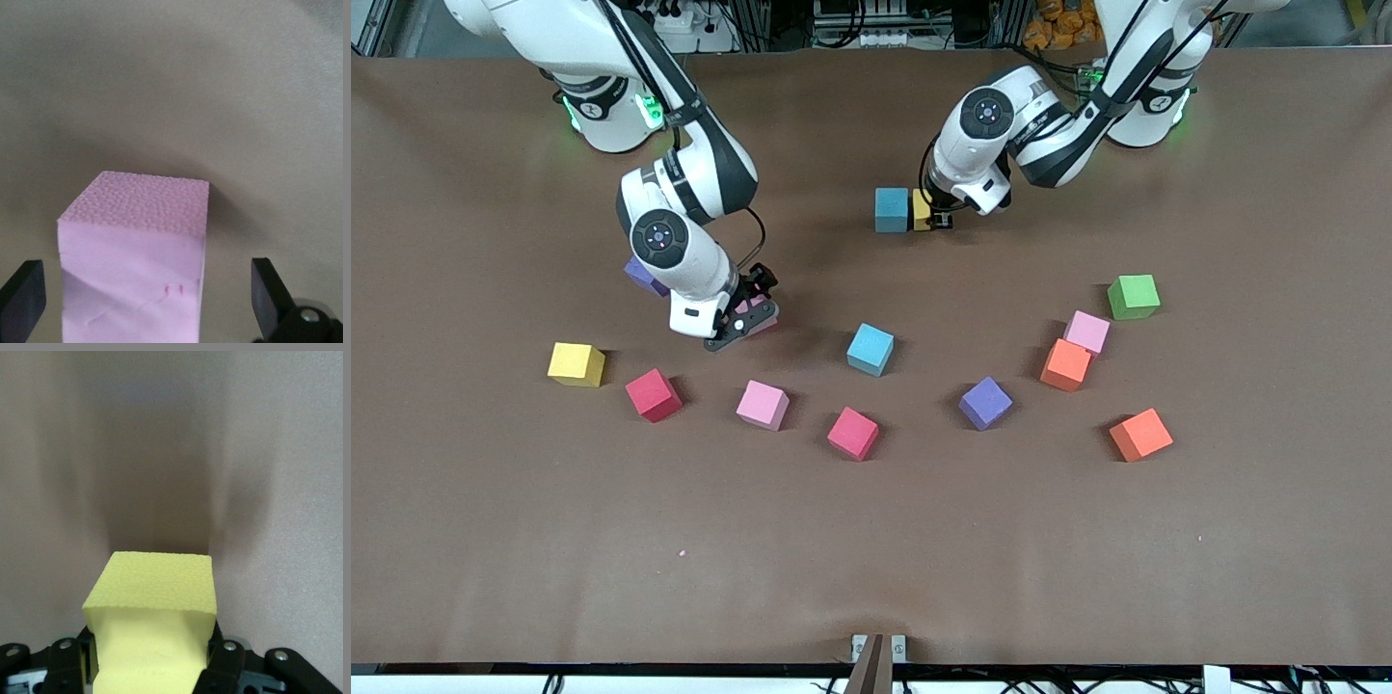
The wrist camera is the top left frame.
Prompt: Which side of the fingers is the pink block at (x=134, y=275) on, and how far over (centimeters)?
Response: 0.4 to the left

